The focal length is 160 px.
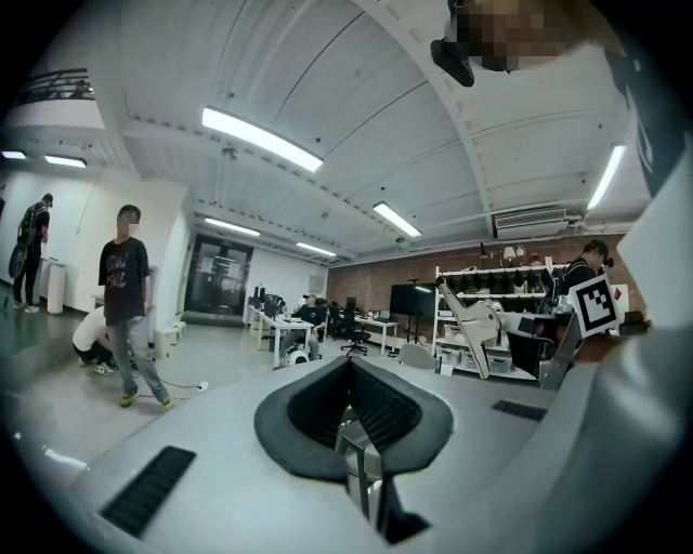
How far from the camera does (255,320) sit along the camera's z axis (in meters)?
3.927

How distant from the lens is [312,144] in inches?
62.51

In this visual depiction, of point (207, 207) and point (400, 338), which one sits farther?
point (400, 338)

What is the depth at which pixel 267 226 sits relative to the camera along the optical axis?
3763 mm

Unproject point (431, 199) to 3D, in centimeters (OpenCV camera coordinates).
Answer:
(138.4, -127.2, 236.9)

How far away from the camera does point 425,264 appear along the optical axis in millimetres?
3902

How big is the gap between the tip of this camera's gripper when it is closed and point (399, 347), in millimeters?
4319

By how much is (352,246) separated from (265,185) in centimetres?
303.7

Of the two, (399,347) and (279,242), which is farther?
(279,242)

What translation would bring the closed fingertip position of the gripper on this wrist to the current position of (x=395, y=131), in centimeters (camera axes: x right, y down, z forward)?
(49.7, -157.0, 122.3)

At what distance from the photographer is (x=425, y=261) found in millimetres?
3919

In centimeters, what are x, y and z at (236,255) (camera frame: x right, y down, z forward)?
(-359.0, -68.8, 472.4)

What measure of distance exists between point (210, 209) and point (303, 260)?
3534 mm

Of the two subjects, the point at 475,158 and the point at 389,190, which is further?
the point at 389,190

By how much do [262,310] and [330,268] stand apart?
374.0 centimetres

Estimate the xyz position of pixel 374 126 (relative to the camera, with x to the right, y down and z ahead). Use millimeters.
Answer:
(275, -1540, 1305)

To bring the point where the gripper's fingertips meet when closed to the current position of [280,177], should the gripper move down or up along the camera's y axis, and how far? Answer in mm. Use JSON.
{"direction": "up", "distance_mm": 1435}

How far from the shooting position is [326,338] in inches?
188.47

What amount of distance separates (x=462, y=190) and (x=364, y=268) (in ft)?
12.271

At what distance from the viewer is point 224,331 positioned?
12.042ft

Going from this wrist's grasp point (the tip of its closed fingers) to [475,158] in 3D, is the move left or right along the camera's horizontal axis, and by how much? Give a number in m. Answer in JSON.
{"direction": "right", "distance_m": 1.365}

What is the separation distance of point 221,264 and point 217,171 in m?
3.405

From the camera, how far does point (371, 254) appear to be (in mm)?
5271

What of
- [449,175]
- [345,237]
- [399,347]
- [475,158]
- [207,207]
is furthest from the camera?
[345,237]

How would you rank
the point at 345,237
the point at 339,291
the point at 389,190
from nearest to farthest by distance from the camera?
the point at 389,190 → the point at 345,237 → the point at 339,291

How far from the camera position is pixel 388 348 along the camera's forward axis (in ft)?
13.286

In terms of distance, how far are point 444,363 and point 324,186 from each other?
3.682 metres
